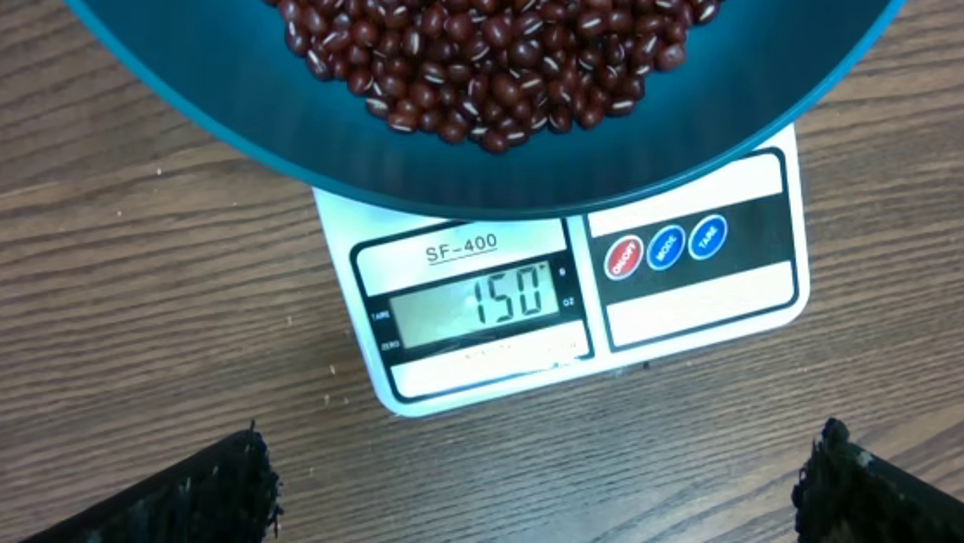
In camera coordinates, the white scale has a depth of 18.4 centimeters.
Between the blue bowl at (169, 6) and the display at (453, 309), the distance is 10.7 centimeters.
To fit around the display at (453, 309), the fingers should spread 1.7 centimeters.
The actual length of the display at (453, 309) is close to 5.2 centimeters.
